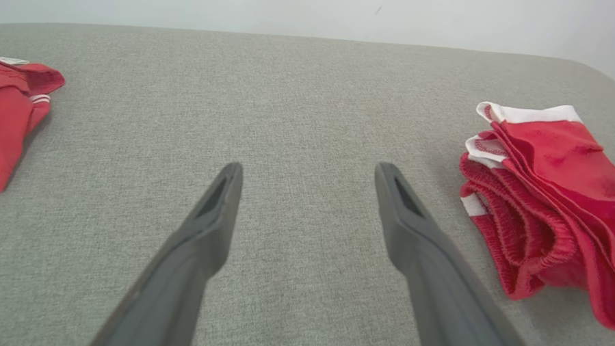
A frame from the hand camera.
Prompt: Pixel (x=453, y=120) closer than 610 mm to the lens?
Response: yes

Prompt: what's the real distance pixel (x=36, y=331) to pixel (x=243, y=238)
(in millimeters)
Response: 112

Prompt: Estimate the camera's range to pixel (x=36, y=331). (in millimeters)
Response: 168

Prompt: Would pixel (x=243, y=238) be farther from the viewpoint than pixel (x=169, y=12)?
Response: no

